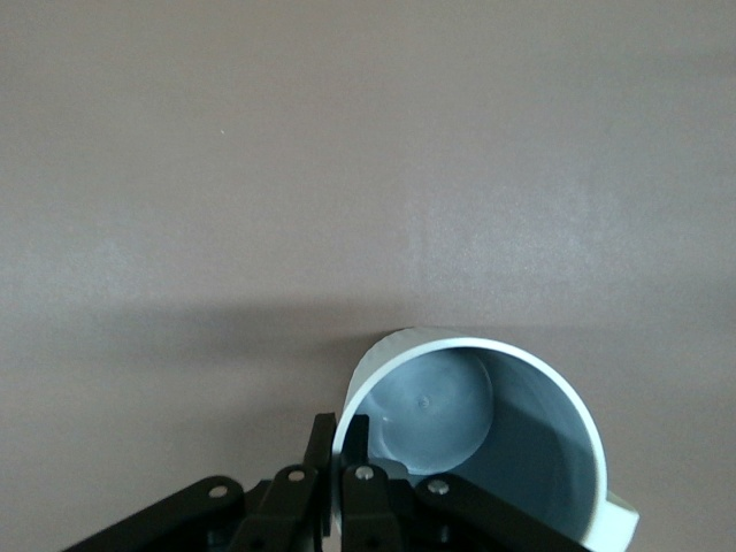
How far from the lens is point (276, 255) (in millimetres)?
230

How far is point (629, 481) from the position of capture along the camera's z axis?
216 mm

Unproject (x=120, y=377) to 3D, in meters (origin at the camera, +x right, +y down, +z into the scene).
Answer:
(-0.133, 0.053, 0.234)

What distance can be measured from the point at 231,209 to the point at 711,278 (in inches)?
9.56

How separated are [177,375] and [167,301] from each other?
39 mm

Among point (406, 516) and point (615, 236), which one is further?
point (615, 236)

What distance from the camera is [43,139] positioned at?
0.240 metres

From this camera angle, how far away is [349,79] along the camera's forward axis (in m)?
0.230

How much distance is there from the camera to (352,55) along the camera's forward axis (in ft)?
0.754

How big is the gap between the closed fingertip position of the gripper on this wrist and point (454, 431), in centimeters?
7.2

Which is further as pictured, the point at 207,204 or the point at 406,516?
the point at 207,204

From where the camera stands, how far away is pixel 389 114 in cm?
22.8

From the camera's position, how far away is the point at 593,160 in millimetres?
221

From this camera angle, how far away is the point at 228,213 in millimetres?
232

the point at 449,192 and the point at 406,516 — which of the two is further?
the point at 449,192

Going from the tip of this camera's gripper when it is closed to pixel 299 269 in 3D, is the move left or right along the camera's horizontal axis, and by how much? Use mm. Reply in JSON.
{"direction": "left", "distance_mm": 26}

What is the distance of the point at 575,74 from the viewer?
0.222 metres

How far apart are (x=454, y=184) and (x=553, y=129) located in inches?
2.23

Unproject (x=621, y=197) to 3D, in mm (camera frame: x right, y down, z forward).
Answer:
(125, -40, 220)

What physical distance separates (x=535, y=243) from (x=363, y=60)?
0.128 metres

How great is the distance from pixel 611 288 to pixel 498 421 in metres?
0.087

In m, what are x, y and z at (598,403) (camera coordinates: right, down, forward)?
(0.112, 0.062, 0.218)

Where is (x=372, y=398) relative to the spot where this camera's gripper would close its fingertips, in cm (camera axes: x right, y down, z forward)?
(1.1, -0.2, 5.0)

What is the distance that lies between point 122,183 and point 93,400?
0.384 feet

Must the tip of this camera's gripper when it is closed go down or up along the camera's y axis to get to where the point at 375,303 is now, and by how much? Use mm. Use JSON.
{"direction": "up", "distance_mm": 47}
